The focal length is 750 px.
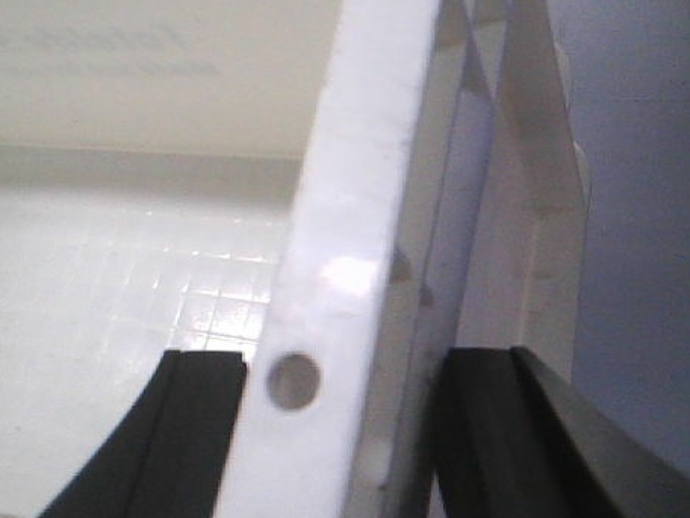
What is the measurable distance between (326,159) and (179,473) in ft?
0.136

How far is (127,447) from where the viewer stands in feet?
0.286

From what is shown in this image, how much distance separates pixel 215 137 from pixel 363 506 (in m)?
0.311

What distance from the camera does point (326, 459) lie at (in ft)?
0.256

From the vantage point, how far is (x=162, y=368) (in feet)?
0.333

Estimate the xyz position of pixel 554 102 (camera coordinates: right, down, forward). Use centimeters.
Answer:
(6.8, -5.1, 23.7)

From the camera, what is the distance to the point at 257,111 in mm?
345

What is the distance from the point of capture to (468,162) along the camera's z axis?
0.149 m

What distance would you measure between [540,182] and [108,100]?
0.215 meters

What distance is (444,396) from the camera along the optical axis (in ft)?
0.370

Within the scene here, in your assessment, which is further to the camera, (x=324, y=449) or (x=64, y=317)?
(x=64, y=317)

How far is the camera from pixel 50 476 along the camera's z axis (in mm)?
357

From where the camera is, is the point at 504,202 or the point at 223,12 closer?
the point at 504,202

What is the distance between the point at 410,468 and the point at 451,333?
0.117 feet

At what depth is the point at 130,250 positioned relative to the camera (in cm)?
38.8

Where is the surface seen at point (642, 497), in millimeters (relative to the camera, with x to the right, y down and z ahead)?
(29, 23, 74)

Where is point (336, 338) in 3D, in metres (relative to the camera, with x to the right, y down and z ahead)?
(-0.001, 0.009, 0.084)

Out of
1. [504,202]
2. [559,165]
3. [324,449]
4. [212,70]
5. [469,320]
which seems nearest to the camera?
[324,449]

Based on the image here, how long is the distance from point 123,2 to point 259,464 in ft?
0.835

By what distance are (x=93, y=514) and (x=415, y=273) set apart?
0.052 m

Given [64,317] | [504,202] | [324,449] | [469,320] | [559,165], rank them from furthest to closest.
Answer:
[64,317], [559,165], [504,202], [469,320], [324,449]

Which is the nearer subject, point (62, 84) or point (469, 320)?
point (469, 320)

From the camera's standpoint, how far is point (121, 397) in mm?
361
